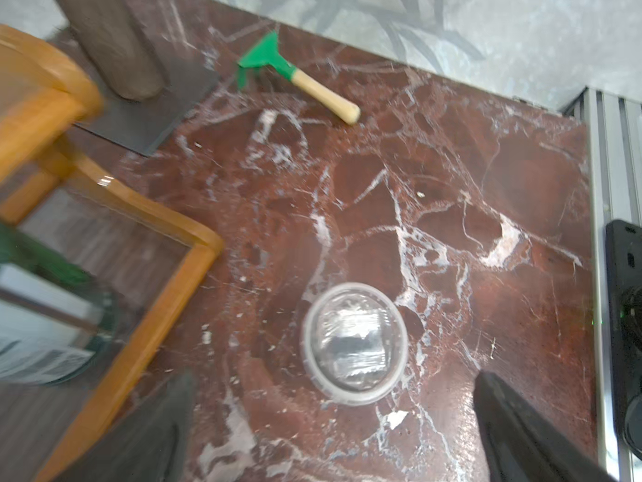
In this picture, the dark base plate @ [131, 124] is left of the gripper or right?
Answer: left
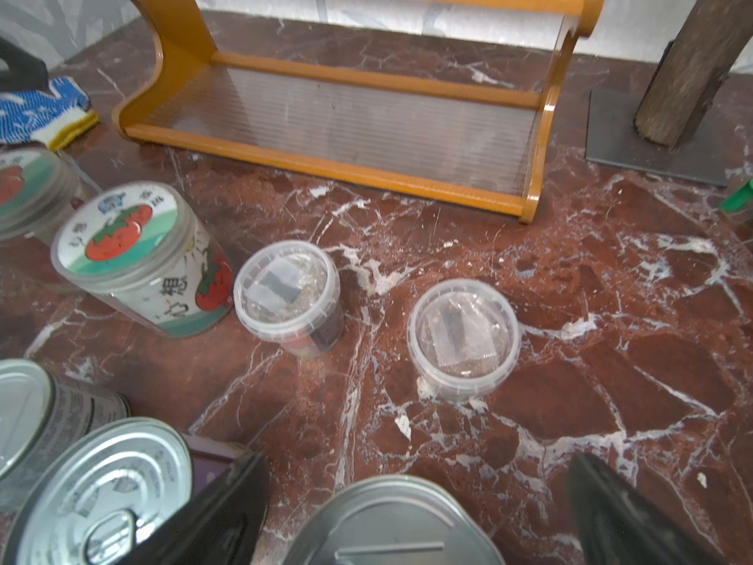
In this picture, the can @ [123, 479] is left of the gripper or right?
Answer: left
